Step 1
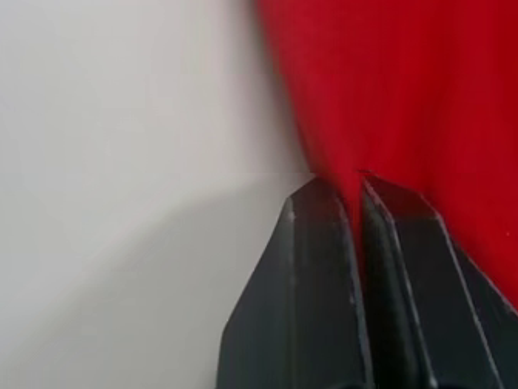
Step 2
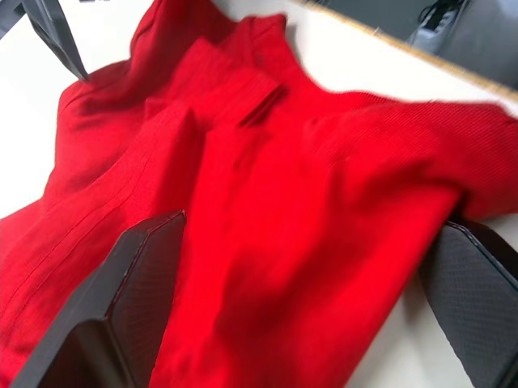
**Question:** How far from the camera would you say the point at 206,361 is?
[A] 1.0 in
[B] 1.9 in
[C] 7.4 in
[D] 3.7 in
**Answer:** D

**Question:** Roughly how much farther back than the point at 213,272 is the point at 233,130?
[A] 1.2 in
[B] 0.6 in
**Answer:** A

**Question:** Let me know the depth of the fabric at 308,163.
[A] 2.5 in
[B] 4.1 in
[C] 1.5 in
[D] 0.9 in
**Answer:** B

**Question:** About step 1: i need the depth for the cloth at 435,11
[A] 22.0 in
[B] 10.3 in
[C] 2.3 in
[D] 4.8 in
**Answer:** D

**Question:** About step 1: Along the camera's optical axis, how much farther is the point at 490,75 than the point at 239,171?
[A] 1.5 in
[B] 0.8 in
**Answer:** B

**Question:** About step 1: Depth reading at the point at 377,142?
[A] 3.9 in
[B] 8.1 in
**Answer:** A

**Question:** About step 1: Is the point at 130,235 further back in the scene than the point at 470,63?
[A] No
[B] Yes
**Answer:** A

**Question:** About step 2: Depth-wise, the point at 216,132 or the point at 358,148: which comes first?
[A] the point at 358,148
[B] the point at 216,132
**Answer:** A

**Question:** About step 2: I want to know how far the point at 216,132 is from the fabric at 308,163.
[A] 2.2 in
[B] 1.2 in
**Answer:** A

